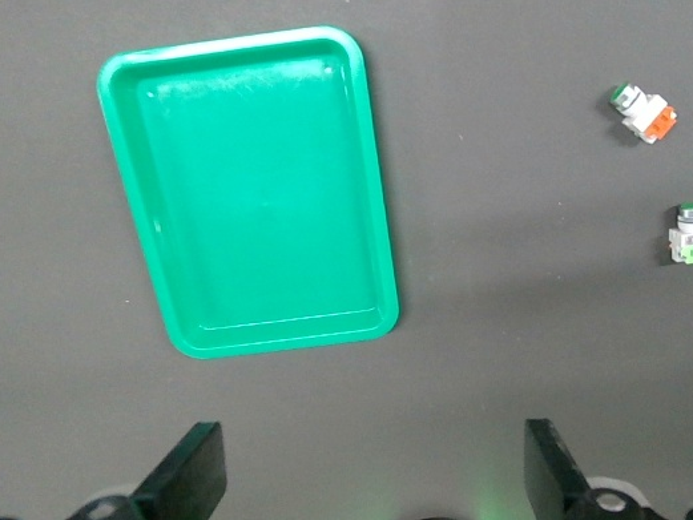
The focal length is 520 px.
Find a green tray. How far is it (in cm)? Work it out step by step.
Position in the image: (242, 137)
Endpoints: (225, 40), (269, 349)
Apparent span = √((269 − 225)² + (349 − 40)²) = 312 px
Actual span ≈ 33.0 cm
Depth = focal length × actual span / apparent span = 520 × 33.0 / 312 = 55.0 cm
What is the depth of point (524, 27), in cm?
51.7
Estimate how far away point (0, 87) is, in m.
0.526
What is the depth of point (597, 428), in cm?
66.3
